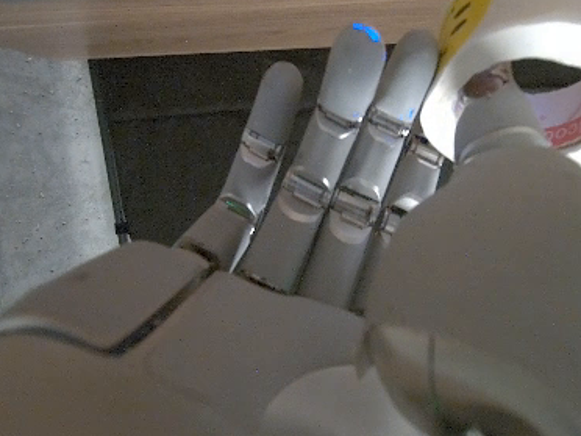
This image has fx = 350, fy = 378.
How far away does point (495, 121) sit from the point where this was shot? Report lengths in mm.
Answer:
Estimated at 81 millimeters.
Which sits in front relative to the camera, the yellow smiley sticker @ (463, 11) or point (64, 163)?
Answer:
The yellow smiley sticker @ (463, 11) is nearer the lens.
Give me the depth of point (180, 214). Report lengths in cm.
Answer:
Depth: 78.5 centimeters.
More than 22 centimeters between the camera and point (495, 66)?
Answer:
Nope.
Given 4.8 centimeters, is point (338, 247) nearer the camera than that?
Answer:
Nope.
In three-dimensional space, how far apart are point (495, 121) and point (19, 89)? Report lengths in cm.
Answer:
Around 84.5 centimeters.
